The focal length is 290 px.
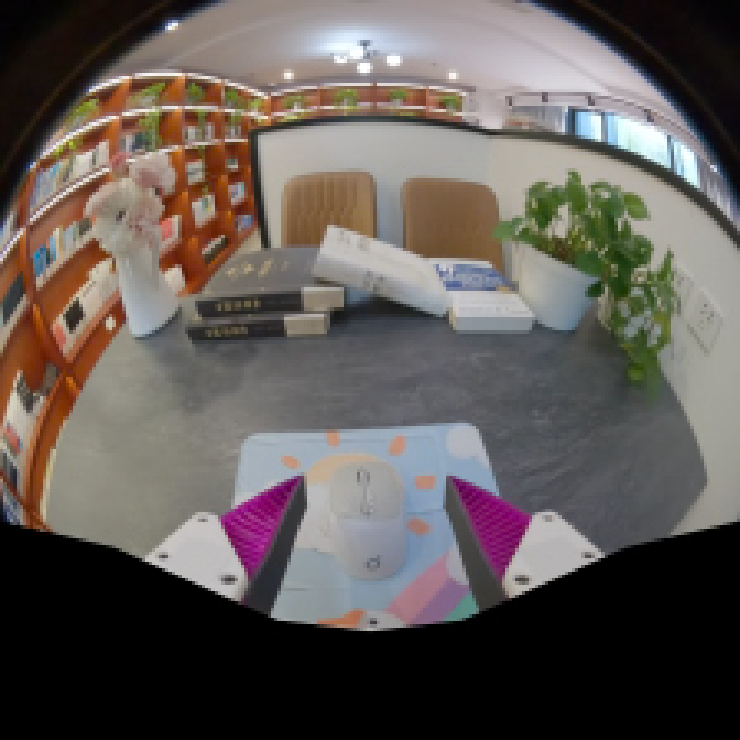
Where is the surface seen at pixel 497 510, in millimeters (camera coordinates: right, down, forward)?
(56, 63, 109)

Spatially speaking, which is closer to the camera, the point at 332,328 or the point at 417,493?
the point at 417,493

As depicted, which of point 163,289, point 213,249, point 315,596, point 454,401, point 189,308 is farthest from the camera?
point 213,249

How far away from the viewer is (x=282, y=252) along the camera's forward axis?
0.484m

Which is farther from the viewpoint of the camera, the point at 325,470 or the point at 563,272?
the point at 563,272

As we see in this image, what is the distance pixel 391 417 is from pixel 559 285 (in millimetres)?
335

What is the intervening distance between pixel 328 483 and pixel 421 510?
89mm

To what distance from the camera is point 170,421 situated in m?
0.301

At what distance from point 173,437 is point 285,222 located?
3.692 ft

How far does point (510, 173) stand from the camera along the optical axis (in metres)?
0.891

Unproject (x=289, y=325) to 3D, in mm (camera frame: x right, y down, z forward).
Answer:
(-118, -64, 406)

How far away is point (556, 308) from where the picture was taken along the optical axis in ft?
1.313

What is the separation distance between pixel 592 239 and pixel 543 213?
0.287 feet

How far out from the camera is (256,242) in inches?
120.99

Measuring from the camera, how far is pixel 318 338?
41.2cm

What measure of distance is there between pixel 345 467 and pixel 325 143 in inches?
53.75

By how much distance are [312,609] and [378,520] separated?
10.1 centimetres

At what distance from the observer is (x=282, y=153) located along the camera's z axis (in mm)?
1022

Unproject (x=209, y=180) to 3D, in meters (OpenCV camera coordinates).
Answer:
(-1.646, -1.934, 2.109)

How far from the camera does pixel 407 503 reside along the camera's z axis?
9.43 inches

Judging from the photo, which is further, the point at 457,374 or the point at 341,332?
the point at 341,332

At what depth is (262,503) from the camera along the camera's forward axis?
11.7 centimetres

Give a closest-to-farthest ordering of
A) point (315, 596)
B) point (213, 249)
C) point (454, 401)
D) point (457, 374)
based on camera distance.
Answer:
point (315, 596), point (454, 401), point (457, 374), point (213, 249)
